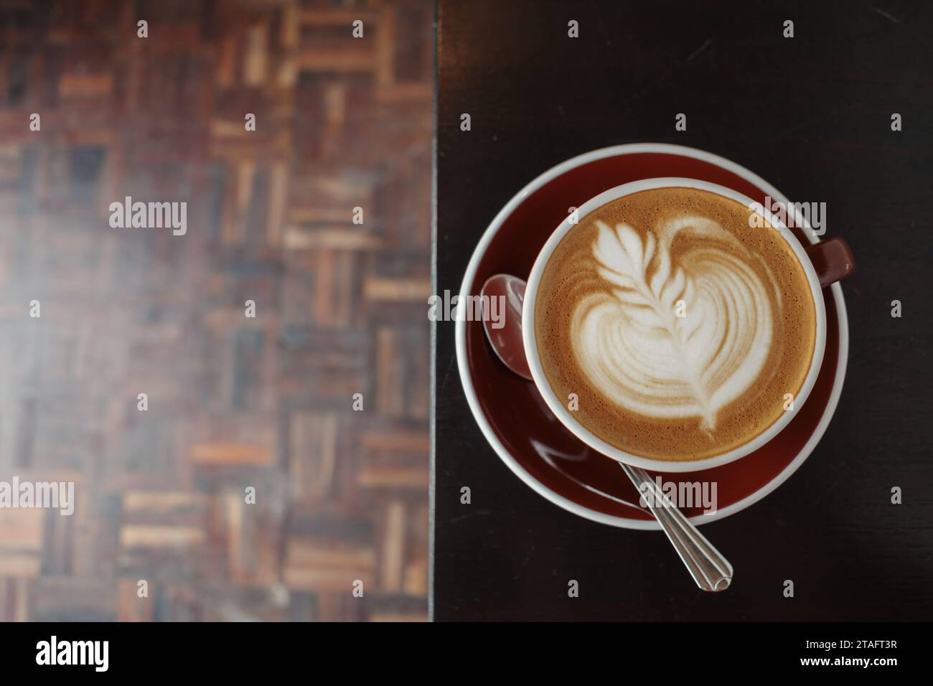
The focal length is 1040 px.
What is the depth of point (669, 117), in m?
0.425
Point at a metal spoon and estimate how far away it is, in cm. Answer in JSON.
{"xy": [658, 501], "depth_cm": 38.9}
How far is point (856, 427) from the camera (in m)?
0.420
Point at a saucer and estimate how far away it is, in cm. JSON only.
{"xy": [523, 400], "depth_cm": 40.5}
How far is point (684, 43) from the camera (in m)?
0.428
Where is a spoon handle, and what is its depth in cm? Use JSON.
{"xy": [684, 536], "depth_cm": 38.3}
